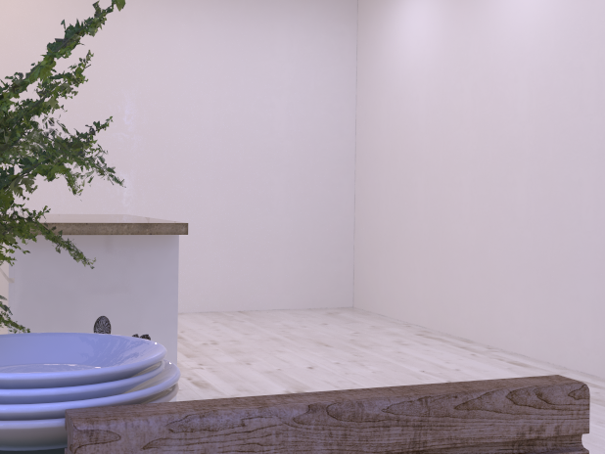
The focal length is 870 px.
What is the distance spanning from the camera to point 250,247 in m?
7.07

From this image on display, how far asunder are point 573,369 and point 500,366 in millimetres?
390

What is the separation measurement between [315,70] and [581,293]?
3200 millimetres

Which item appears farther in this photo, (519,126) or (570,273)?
(519,126)

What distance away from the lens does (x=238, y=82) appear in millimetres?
6970

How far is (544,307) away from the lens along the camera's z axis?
5186mm

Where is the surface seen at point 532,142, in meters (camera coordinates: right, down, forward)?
(1.37, -0.51, 5.27)

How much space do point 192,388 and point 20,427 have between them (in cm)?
391

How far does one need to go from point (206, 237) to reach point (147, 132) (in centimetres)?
96

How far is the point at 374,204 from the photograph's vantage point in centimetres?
711

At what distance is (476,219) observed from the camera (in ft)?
19.0

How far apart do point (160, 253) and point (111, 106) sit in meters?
3.45

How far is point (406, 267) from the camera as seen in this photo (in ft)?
21.8

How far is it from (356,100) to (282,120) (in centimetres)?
71

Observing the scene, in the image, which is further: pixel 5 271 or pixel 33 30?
pixel 33 30

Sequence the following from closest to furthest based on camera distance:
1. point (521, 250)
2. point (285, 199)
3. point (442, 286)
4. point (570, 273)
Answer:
point (570, 273), point (521, 250), point (442, 286), point (285, 199)

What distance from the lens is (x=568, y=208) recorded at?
4991 mm

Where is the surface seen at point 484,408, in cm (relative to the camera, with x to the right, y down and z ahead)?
(10, 10, 49)

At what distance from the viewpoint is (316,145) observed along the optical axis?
23.8 feet

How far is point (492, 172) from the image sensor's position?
18.5ft

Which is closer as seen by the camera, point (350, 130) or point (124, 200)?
point (124, 200)

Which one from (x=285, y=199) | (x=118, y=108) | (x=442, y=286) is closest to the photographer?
(x=442, y=286)

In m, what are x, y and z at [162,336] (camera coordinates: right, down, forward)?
(-0.55, 0.43, 3.43)
